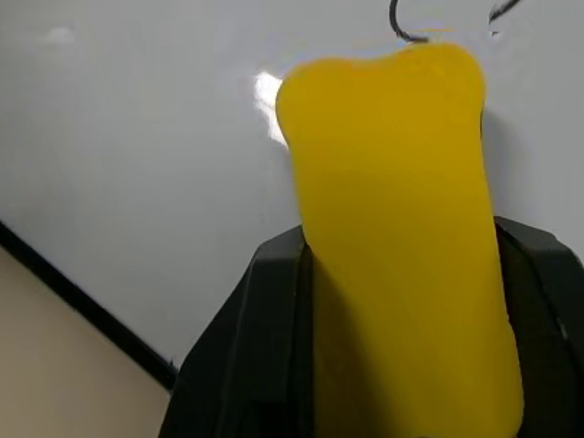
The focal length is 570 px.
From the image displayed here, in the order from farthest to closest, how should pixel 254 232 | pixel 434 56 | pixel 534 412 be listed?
pixel 254 232, pixel 434 56, pixel 534 412

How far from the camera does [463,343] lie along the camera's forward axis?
0.265 ft

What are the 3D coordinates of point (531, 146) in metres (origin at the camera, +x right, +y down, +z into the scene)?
(0.048, -0.015, 0.110)

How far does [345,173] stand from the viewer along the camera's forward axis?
3.59 inches

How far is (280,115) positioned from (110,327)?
68mm

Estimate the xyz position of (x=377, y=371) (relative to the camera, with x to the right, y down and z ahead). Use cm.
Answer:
(1.3, 2.2, 8.4)

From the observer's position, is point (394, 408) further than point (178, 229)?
No

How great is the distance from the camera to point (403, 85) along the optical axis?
9.5cm

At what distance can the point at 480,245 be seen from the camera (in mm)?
84

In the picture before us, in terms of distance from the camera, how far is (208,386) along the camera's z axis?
0.066 metres

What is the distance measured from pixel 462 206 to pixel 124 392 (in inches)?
3.44

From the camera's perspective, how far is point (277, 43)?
5.33 inches

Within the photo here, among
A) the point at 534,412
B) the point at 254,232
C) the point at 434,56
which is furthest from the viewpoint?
the point at 254,232

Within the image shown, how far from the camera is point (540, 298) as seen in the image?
7.2 centimetres

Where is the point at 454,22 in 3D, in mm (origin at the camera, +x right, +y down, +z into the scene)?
(36, -44, 121)

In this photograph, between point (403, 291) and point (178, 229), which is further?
point (178, 229)

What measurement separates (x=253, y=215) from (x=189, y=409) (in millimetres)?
67

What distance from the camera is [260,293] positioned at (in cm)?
7.6

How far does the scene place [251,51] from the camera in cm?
13.8

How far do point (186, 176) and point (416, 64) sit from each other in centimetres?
6.3

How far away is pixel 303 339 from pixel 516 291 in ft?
0.105

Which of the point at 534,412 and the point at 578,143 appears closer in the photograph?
the point at 534,412
